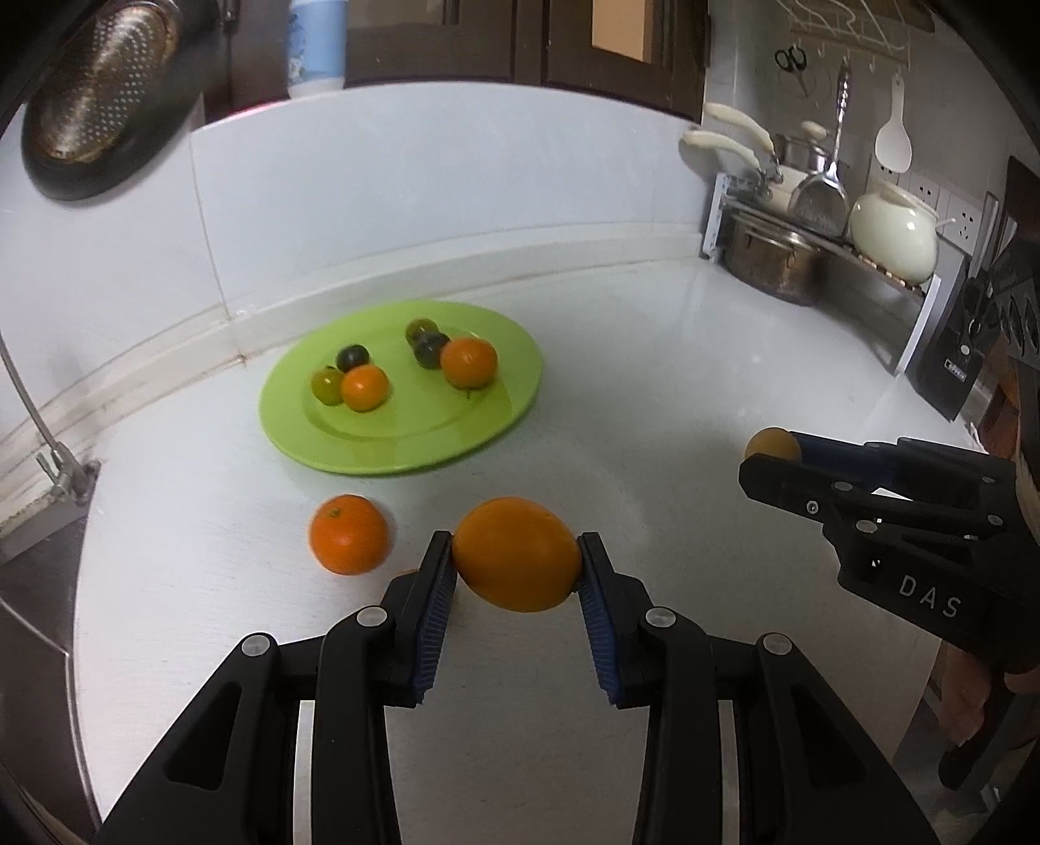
<question>If the dark fruit @ <351, 356> drifted to the left in the image and the orange @ <514, 552> didn't move, would the two get closer horizontally?</question>
<answer>no</answer>
<question>If something is placed just left of the orange @ <514, 552> in the picture, is it on the side of the orange @ <514, 552> that faces the dark fruit @ <351, 356>?</question>
<answer>yes</answer>
<question>Using the usual image convention with the origin at the top-left corner, which has a smaller row index: the dark fruit @ <351, 356> or the orange @ <514, 552>?</question>
<answer>the dark fruit</answer>
<question>If you moved straight from the lens to each object at the same pace, which trip, to the orange @ <514, 552> or the dark fruit @ <351, 356>, would be slower?</question>
<answer>the dark fruit</answer>
